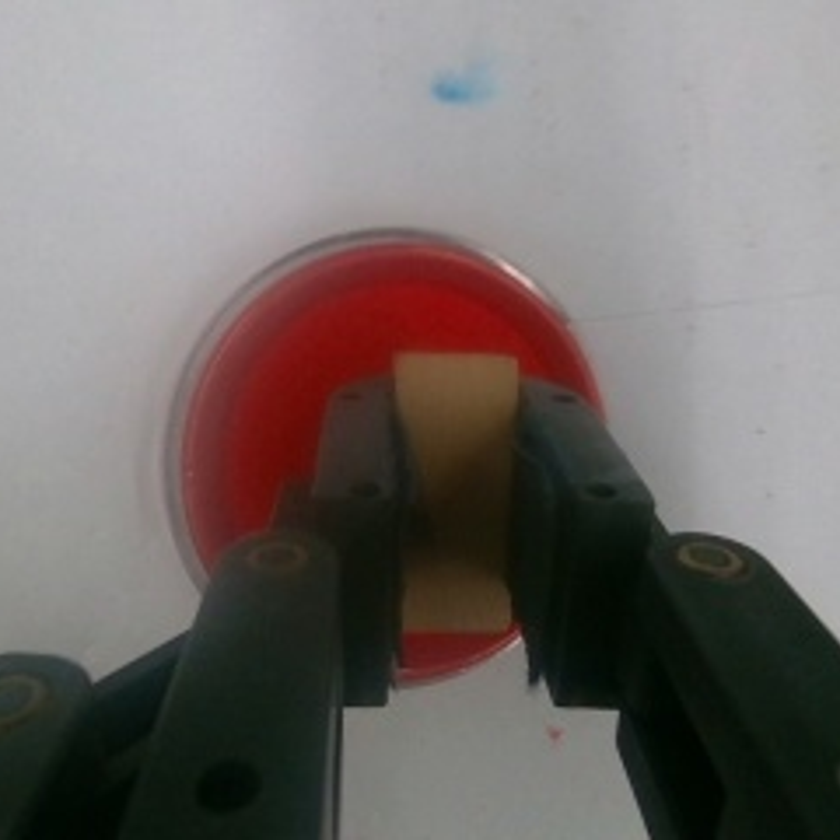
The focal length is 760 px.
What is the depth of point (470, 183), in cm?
14.6
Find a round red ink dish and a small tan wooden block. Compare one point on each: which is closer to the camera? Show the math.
Round red ink dish: at (379, 292), depth: about 13.1 cm
Small tan wooden block: at (453, 386), depth: about 9.7 cm
Depths: 9.7 < 13.1
Closer: small tan wooden block
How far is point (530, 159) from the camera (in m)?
0.148
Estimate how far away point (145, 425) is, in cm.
13.4
